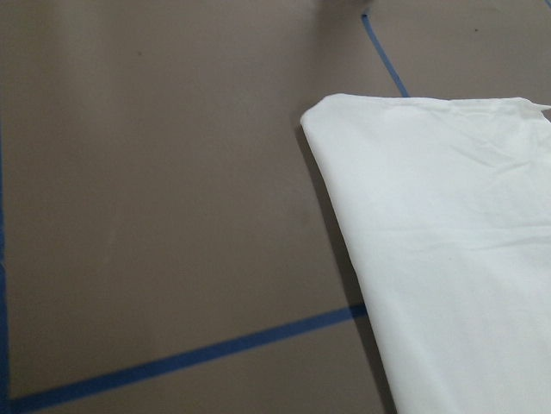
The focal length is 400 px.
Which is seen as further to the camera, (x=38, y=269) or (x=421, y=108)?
(x=421, y=108)

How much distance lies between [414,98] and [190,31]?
0.254m

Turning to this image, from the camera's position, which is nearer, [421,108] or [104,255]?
[104,255]

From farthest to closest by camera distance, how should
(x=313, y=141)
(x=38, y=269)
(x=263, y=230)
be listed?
1. (x=313, y=141)
2. (x=263, y=230)
3. (x=38, y=269)

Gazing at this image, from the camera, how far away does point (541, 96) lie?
0.528m

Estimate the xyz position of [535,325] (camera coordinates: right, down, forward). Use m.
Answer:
(0.224, 0.100, 0.343)

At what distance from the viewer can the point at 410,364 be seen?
29.6 centimetres

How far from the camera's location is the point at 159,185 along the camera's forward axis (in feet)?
1.045

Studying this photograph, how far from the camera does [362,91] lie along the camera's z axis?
0.436m

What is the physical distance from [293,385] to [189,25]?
35.6cm

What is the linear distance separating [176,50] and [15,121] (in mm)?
159

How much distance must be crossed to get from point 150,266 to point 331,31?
1.143ft

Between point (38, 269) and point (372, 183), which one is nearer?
point (38, 269)

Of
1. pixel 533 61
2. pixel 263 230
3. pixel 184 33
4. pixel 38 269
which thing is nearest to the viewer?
pixel 38 269

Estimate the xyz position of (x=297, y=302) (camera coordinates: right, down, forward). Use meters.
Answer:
(0.016, 0.070, 0.301)

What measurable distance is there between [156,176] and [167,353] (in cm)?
13.7

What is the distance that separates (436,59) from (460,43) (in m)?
0.065

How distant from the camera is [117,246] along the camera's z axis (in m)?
0.286

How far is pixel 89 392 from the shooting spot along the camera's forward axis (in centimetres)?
24.0

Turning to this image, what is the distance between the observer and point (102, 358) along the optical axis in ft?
0.823

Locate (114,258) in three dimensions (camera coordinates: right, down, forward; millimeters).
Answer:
(-113, 34, 282)

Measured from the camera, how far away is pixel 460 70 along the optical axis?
0.505 metres

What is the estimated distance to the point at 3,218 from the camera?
0.275 meters
